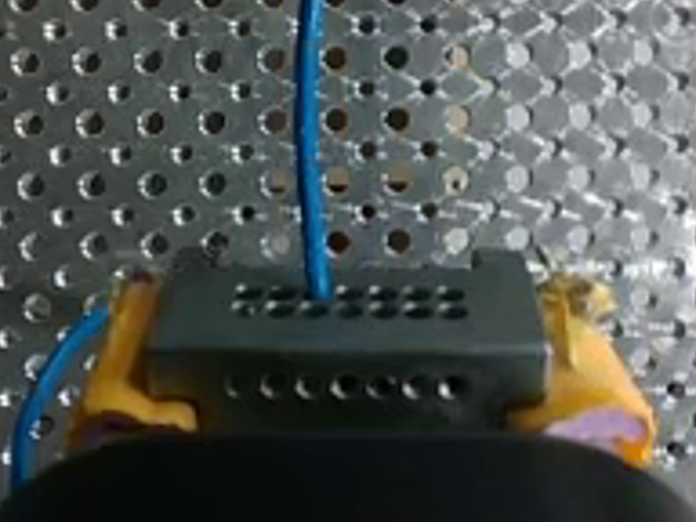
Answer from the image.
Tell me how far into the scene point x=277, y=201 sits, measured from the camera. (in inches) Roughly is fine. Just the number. 14
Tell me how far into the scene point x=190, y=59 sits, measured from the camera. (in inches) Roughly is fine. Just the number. 14
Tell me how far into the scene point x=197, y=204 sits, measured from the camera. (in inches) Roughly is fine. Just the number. 14
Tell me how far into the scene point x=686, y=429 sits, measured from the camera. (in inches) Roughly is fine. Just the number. 14
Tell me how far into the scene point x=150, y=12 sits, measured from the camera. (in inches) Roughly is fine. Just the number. 14
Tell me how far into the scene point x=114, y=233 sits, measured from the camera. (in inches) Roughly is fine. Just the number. 14
